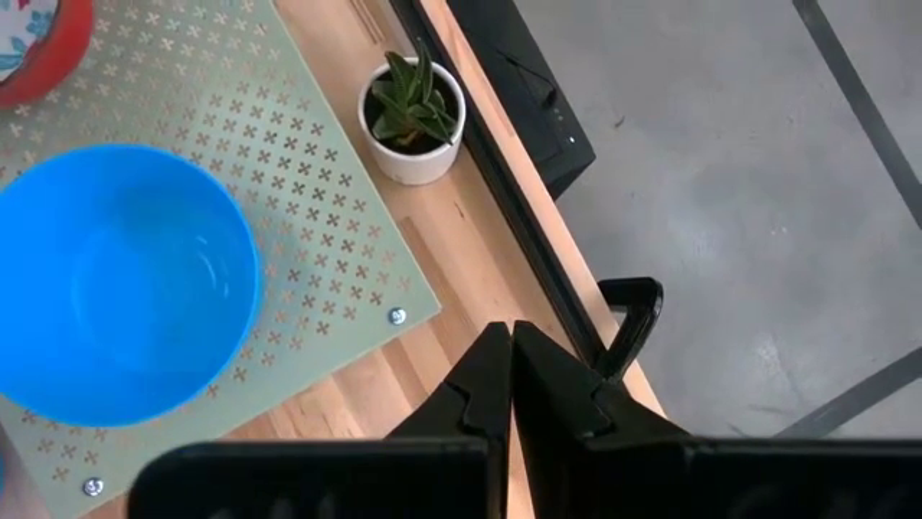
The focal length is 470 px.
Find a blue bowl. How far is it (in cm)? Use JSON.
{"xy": [117, 281], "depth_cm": 23.6}
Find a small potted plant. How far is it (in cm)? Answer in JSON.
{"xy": [414, 100], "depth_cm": 32.0}
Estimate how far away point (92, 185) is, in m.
0.214
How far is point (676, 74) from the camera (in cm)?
132.5
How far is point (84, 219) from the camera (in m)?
0.225
